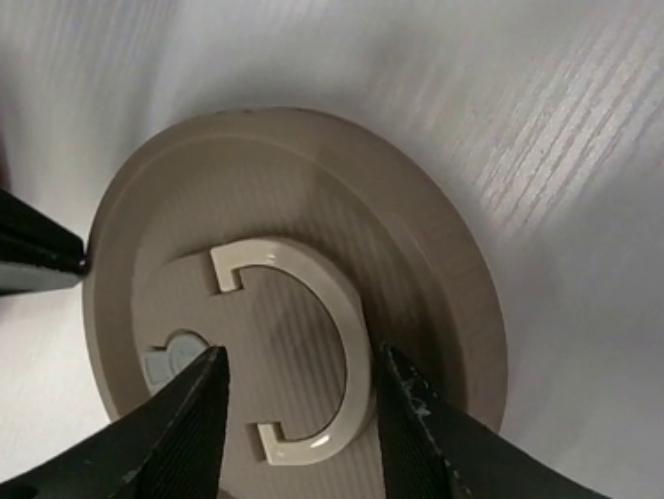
Euclidean pixel 148,47–pixel 343,150 (centimeters) ... 8
Euclidean pixel 393,450–pixel 631,416 (centimeters) ... 5
Euclidean pixel 363,496–pixel 50,54 (centimeters) ... 16
distance from camera to pixel 393,450 (centimeters) ... 12
more distant: pixel 50,54 or pixel 363,496 ... pixel 50,54
more distant of pixel 148,47 / pixel 343,150 ... pixel 148,47
depth to pixel 570,290 (centimeters) ... 14
